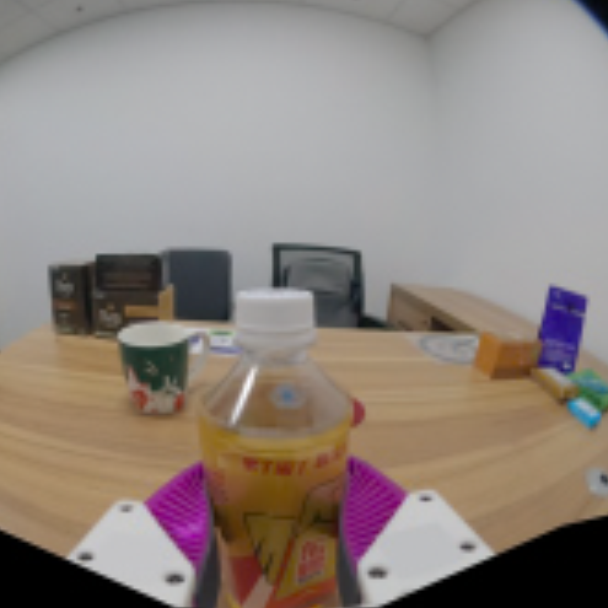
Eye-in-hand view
[request] Let me know whether the wooden table seen at (455,432) is farther from the camera than 30 centimeters. Reply YES or NO.
[reply] YES
[request] How big is the depth gap between the tabletop seen at (31,414) and the white-capped bottle seen at (278,432), in centimeters?
[reply] 18.1
[request] From the camera, how far is the spot at (455,101), in centimeters?
[reply] 148.6
[request] Could you work out the distance between the wooden table seen at (455,432) and the white-capped bottle seen at (278,432), in centimeters?
[reply] 36.7
[request] Tell me how far it is between the tabletop seen at (31,414) and the spot at (68,130). [centimeters]
[reply] 194.0
[request] In this picture, how far from the camera is the spot at (68,304), in centimeters?
[reply] 51.3
[request] Kindly provide the distance between the spot at (75,502) and the spot at (156,259). [centimeters]
[reply] 42.7
[request] How far is it from the spot at (141,554) over to the spot at (167,304), in centimeters?
[reply] 56.7
